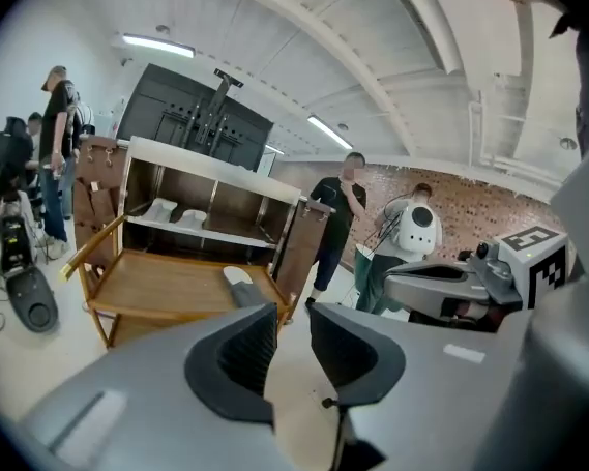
Prompt: How much distance separates the camera from the spot at pixel (177, 123), in mm? Just the number.
Response: 809

Prompt: Seen from the camera, which is farther off, the spot at pixel (347, 101) or the spot at pixel (187, 138)?
Response: spot at pixel (347, 101)

Prompt: The spot at pixel (232, 212) or the spot at pixel (182, 218), which one's closer?
Response: spot at pixel (182, 218)

Prompt: Let me know the depth of the spot at pixel (160, 173). Answer in mm. Just the number.
Response: 748

Prompt: Kindly provide the distance between the spot at pixel (177, 123) and the spot at pixel (232, 212). Answer in mm. Just the number.
Response: 786

Prompt: What is the distance between the camera and the spot at pixel (197, 216), in mm? Just the number.
Response: 659

